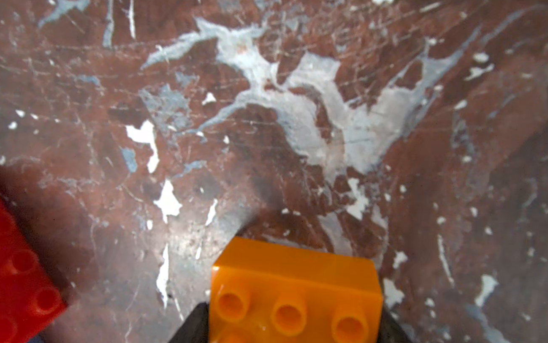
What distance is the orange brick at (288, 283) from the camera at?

80 mm

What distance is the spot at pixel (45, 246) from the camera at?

121 mm

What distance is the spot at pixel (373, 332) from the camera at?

78 mm

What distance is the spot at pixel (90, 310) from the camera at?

122 mm

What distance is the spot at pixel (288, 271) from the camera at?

82 mm

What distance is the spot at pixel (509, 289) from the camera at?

88 mm

